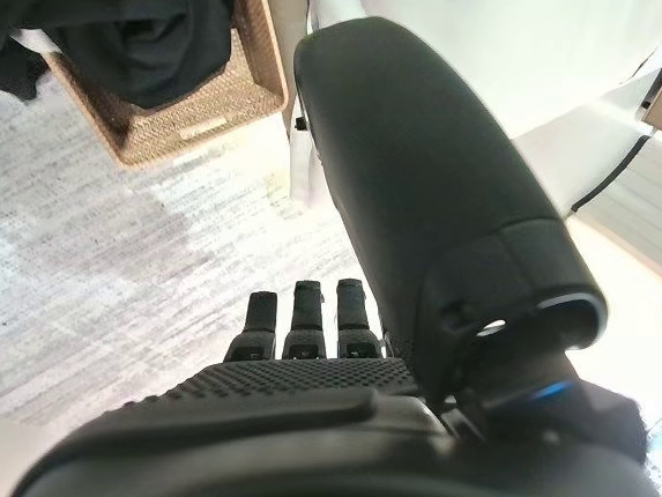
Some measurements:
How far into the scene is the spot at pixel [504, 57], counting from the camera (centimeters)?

52.2 cm

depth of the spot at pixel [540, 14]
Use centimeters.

48.6 cm

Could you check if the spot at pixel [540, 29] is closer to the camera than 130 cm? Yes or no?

yes

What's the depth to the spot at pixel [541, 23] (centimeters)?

49.9 cm

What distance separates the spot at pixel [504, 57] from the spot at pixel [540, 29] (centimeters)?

5.9 cm

